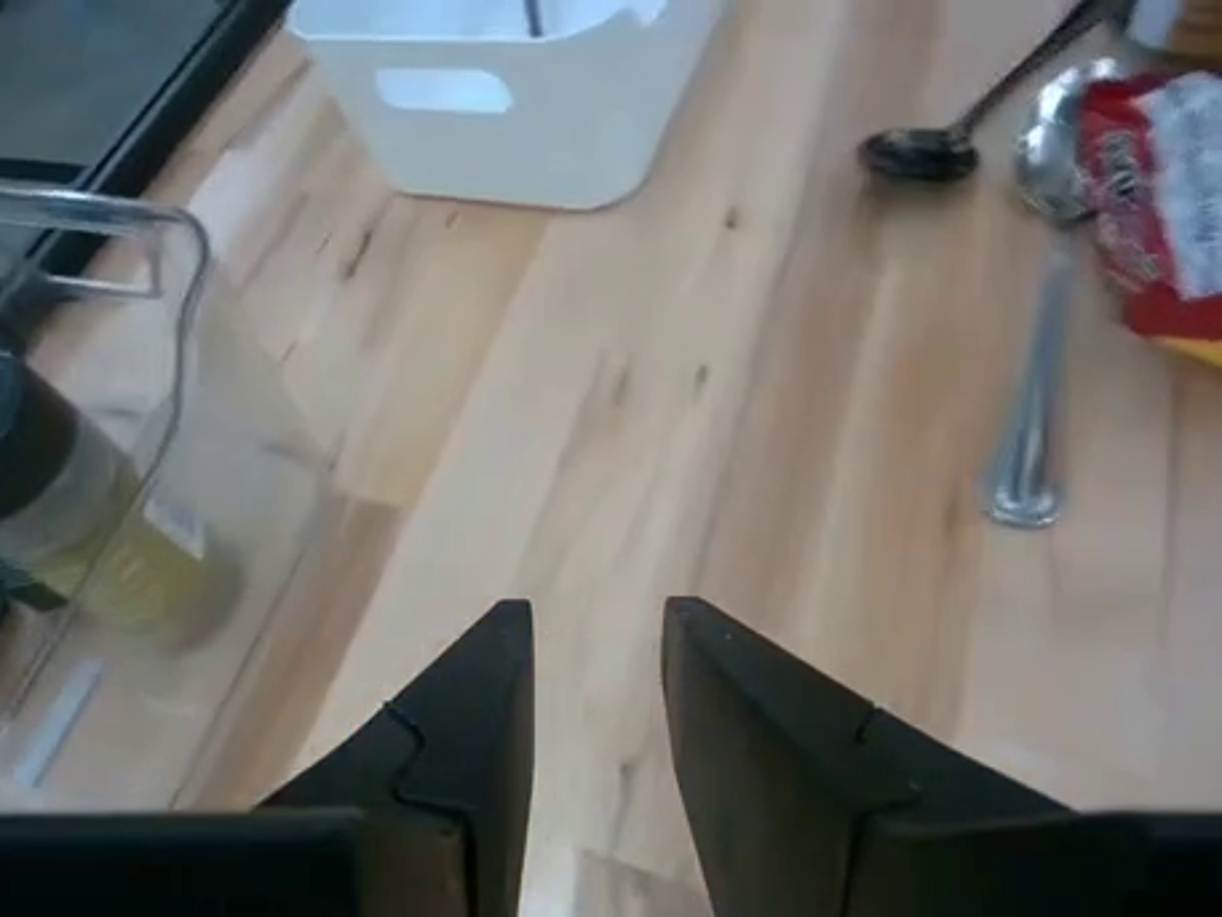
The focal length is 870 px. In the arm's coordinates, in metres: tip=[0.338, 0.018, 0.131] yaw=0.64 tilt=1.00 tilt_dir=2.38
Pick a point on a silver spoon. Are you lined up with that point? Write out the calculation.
Silver spoon: at (1020, 487)
Spot straight below the gripper: (704, 876)
Offset right in the picture ≈ 0.103 m
Offset up in the picture ≈ 0.099 m
Picture right, in the arm's axes = (cos(yaw), sin(yaw)) = (cos(0.64), sin(0.64)) = (0.802, 0.597)
Picture up, in the arm's axes = (-sin(yaw), cos(yaw)) = (-0.597, 0.802)
Move = offset right · picture right + offset up · picture up = 0.103 · (0.802, 0.597) + 0.099 · (-0.597, 0.802) = (0.024, 0.141) m
Goal = tip + move = (0.338, 0.018) + (0.024, 0.141) = (0.362, 0.159) m
Length of the move = √(0.024² + 0.141²) = 0.143 m
Lined up (within 0.02 m)? 0.143 ≥ 0.02, so no
